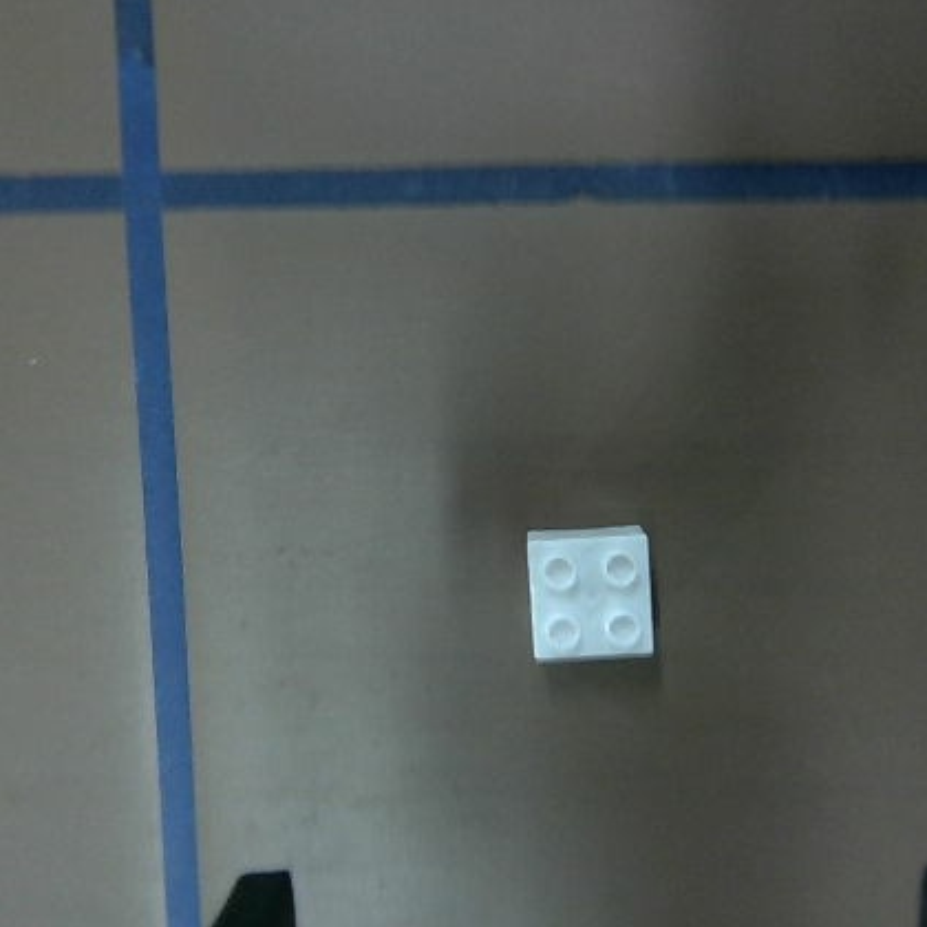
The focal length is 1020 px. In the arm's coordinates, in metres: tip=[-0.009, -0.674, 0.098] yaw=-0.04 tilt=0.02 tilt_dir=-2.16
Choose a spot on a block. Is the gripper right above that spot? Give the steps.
Block: pixel (588, 574)
Going straight down, the gripper lands at: (584, 679)
Offset right in the picture: about 0.001 m
Offset up in the picture: about 0.028 m
Picture right, in the arm's axes = (cos(yaw), sin(yaw)) = (cos(-0.04), sin(-0.04)) = (0.999, -0.040)
Picture up, in the arm's axes = (-sin(yaw), cos(yaw)) = (0.040, 0.999)
Move = offset right * picture right + offset up * picture up = 0.001 * (0.999, -0.040) + 0.028 * (0.040, 0.999) = (0.002, 0.028) m
Target = tip + move = (-0.009, -0.674) + (0.002, 0.028) = (-0.007, -0.646) m
Length of the move = sqrt(0.002^2 + 0.028^2) = 0.028 m
Lined up (within 0.02 m)? 0.028 >= 0.02, so no
